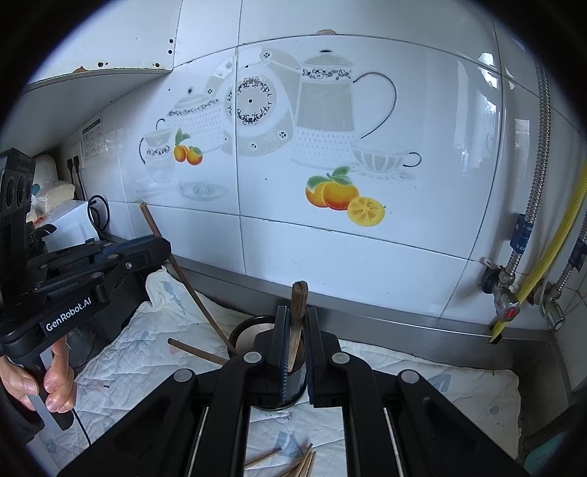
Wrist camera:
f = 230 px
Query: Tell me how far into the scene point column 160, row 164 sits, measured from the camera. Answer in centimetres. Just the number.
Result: 33
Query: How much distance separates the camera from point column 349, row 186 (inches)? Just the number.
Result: 10
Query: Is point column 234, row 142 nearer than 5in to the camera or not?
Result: nope
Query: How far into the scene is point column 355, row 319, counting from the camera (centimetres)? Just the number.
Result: 32
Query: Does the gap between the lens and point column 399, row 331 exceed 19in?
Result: nope
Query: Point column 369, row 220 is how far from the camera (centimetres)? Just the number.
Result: 27
